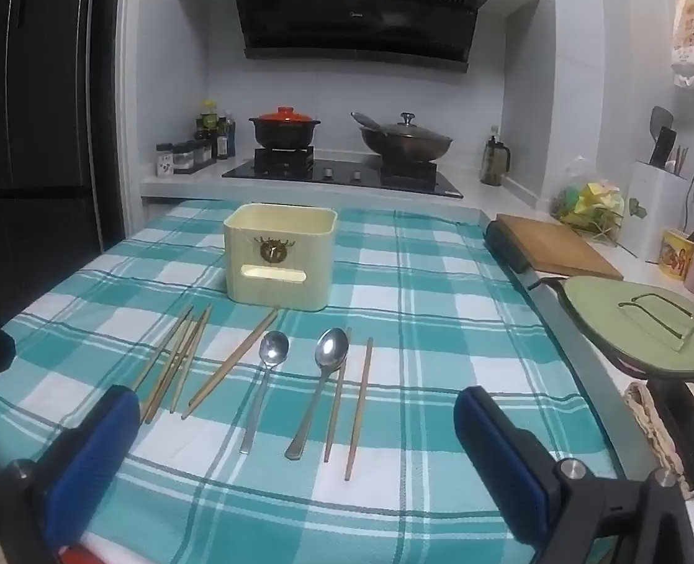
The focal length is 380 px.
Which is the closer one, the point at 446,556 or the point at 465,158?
the point at 446,556

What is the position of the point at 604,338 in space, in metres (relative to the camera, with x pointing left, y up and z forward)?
(-0.348, -0.075, 0.423)

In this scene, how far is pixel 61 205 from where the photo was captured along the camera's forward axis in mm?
1024

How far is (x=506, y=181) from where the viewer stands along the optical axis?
1351 millimetres

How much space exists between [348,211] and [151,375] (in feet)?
2.48

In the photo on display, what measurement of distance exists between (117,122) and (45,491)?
115.8 cm

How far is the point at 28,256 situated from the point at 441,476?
1.60 metres

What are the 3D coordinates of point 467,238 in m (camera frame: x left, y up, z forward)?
(-0.316, 0.110, 0.962)

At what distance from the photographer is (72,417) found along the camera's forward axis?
0.31 metres

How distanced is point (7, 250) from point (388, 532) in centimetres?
173.0

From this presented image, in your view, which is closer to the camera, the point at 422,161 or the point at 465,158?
the point at 422,161

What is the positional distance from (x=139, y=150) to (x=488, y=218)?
104.1 cm

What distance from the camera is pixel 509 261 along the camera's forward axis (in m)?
0.76

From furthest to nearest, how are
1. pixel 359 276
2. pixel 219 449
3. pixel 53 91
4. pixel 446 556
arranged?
pixel 53 91
pixel 359 276
pixel 219 449
pixel 446 556

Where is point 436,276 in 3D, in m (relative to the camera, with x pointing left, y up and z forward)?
(-0.175, 0.010, 0.730)

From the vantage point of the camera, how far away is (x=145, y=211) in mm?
1095

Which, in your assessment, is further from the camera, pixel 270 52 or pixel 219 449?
pixel 270 52

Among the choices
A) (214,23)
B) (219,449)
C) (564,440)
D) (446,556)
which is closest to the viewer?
(446,556)

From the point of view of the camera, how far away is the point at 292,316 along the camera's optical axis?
56.2 cm

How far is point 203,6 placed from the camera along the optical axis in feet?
3.95

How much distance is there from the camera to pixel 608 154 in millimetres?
928

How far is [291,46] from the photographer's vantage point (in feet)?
4.15

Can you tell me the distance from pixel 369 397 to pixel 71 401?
13.59 inches
